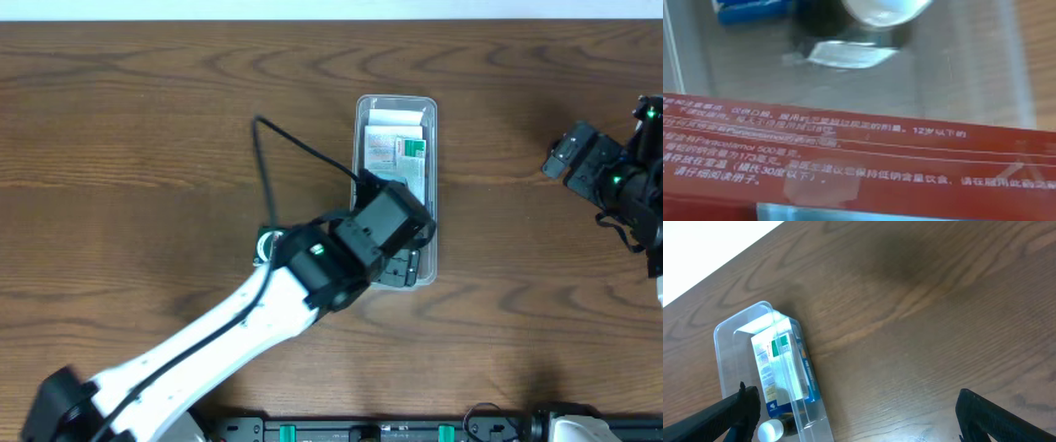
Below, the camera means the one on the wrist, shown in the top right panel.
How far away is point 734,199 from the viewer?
5.5 cm

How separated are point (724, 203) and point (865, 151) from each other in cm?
2.1

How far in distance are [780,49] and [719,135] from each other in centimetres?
18.8

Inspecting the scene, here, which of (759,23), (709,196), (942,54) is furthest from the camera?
(942,54)

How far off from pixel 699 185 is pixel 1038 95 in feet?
0.846

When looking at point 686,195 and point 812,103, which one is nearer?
point 686,195

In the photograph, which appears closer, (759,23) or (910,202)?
(910,202)

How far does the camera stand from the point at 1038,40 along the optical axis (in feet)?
0.915

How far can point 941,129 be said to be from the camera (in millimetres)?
73

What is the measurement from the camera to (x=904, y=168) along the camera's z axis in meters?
0.063

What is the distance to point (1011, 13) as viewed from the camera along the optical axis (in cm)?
27.6

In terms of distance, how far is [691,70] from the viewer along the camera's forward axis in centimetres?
24.0

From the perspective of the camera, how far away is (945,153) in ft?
0.220

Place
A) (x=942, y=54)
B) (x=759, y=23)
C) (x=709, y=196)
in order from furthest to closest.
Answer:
1. (x=942, y=54)
2. (x=759, y=23)
3. (x=709, y=196)

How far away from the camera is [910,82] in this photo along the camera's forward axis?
0.263m

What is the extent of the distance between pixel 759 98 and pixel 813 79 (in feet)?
0.103

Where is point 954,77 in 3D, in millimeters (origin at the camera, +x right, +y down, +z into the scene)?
(56, -20, 268)

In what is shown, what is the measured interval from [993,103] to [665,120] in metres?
0.232

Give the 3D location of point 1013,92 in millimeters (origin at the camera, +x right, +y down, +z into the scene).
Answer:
(94, -11, 276)

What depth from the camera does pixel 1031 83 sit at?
27.8 centimetres

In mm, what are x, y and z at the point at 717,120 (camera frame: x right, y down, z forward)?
(-22, 2, 71)

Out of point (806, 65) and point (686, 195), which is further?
point (806, 65)

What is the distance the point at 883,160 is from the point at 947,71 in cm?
21.1
